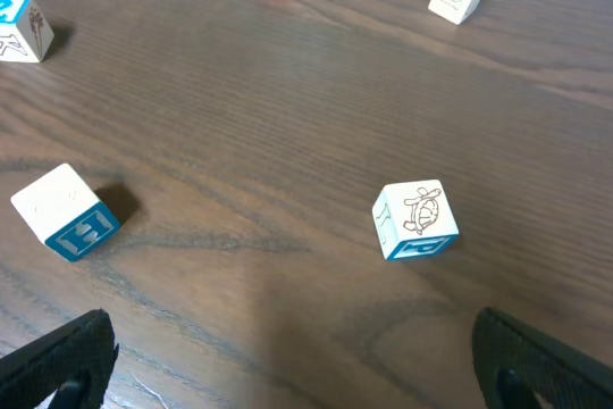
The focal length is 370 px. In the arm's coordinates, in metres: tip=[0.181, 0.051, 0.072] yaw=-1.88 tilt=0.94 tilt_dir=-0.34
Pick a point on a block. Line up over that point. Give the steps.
Block: at (72, 222)
Where the gripper would land: (279, 370)
Gap right in the picture ≈ -0.097 m
Gap up in the picture ≈ 0.057 m
Picture right, in the arm's axes = (cos(yaw), sin(yaw)) = (cos(-1.88), sin(-1.88)) = (-0.304, -0.953)
Picture up, in the arm's axes = (-sin(yaw), cos(yaw)) = (0.953, -0.304)
Move = gap right × picture right + gap up × picture up = -0.097 × (-0.304, -0.953) + 0.057 × (0.953, -0.304) = (0.084, 0.075) m
New position = tip + move = (0.181, 0.051) + (0.084, 0.075) = (0.265, 0.126) m
Length of the move = √(0.084² + 0.075²) = 0.113 m
Lined up already (within 0.02 m)? 0.113 ≥ 0.02, so no
